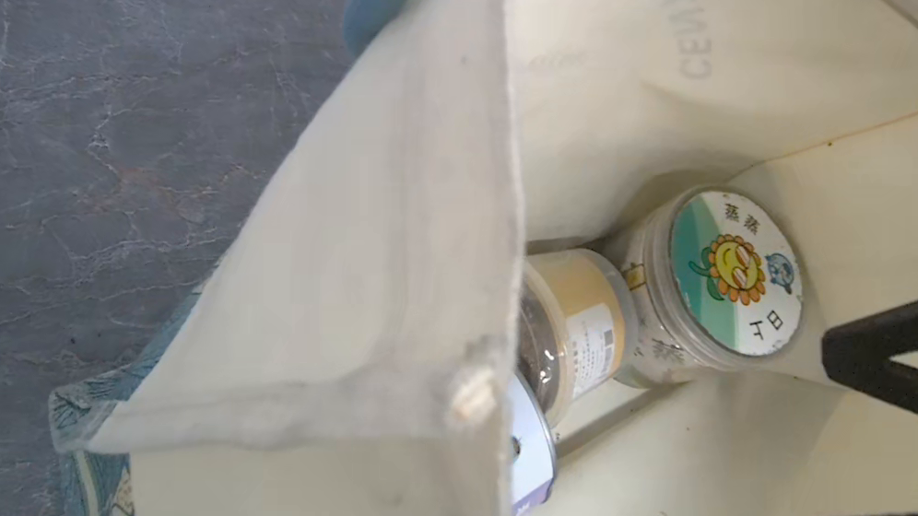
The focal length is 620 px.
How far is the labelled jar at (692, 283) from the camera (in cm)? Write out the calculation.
True span ≈ 7.9 cm
Endpoints: (630, 294), (798, 266)
Span in the image = sqrt((798 - 630)^2 + (294 - 266)^2) = 170 px
Depth = focal length * true span / span in the image = 620 * 7.9 / 170 = 28.8 cm
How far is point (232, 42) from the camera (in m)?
0.345
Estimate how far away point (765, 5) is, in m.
0.212
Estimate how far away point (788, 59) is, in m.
0.229
